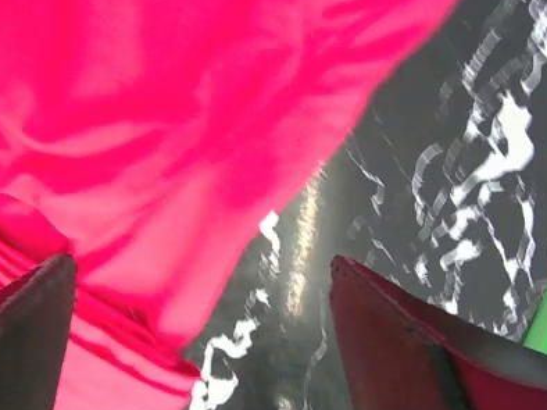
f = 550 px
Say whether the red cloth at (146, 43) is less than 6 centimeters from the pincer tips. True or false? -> False
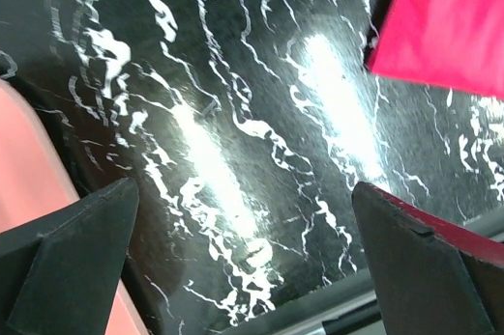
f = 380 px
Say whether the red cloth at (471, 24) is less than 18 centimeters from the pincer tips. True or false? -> False
